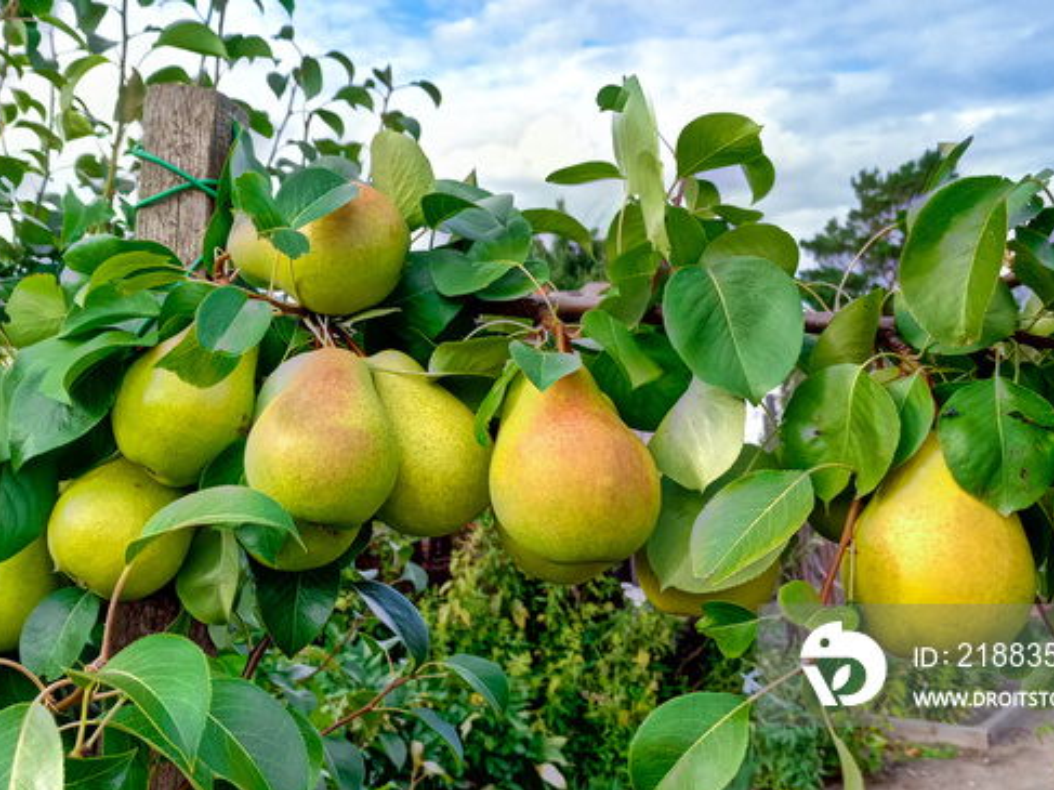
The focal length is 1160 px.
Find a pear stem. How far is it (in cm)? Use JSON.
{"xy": [840, 553], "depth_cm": 48.0}
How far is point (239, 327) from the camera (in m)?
0.486
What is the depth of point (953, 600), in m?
0.454
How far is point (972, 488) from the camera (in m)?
0.459
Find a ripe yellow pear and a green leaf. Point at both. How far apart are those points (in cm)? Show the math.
Ripe yellow pear: pixel (938, 561), depth ≈ 45.5 cm
Green leaf: pixel (641, 161), depth ≈ 49.6 cm
Difference in the image plane ≈ 19.9 cm
Depth difference = 49.6 − 45.5 = 4.1 cm
Straight-line distance = √(difference in the image plane² + depth difference²) = √(19.9² + 4.1²) = 20.3 cm
